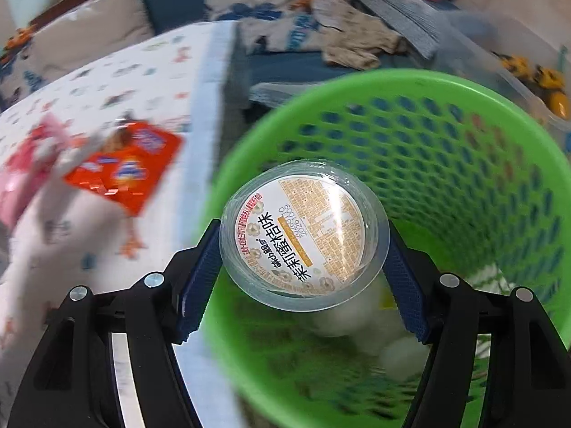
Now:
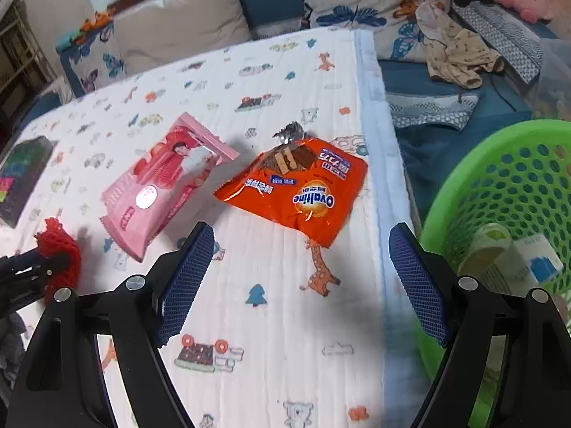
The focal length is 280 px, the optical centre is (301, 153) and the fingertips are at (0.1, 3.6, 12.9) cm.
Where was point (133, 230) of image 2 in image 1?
[6, 210]
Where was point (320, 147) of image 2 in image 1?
[139, 128]
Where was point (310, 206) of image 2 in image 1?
[126, 179]
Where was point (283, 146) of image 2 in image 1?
[115, 131]
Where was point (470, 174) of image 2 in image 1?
[270, 134]
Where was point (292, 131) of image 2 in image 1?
[127, 117]
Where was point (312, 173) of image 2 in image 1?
[128, 150]
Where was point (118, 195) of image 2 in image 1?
out of view
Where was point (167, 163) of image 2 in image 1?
[27, 153]
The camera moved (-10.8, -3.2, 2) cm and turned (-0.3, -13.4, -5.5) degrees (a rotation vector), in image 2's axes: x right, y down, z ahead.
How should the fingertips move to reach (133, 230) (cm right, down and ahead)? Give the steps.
Same point in image 1: (6, 210)
Lens distortion: noticeable, but triangulation still works here
Without the rotation = (6, 210) rotated by (0.3, 13.4, 5.5) degrees = (116, 178)
Parallax in y = 178 - 230 = -52 px
Pixels from centre = 178 - 153 = 25 px
Depth = (focal length * move down - pixels from centre * move ahead) / parallax = (280 * (-3.2) - 25 * 2) / (-52) = (-896 - 50) / (-52) = -946 / (-52) = 18.2 cm
Right of the camera: about -13.0 cm
Down from the camera: about 6.0 cm
From the fingertips = (right, down, depth) - fingertips = (-13.0, 6.0, 18.2) - (0.1, 3.6, 12.9) = (-13.1, 2.4, 5.3) cm
Between the fingers? no
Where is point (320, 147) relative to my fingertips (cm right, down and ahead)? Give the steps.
Same point in image 1: (139, 128)
Lens distortion: too large to triangulate
Depth: about 23.8 cm
Right of the camera = (x - centre x) * depth / focal length = (320 - 301) * 23.8 / 280 = 1.6 cm
Down from the camera = (y - centre y) * depth / focal length = (147 - 153) * 23.8 / 280 = -0.5 cm
From the fingertips = (right, down, depth) - fingertips = (1.6, -0.5, 23.8) - (0.1, 3.6, 12.9) = (1.5, -4.1, 10.9) cm
Between the fingers? no
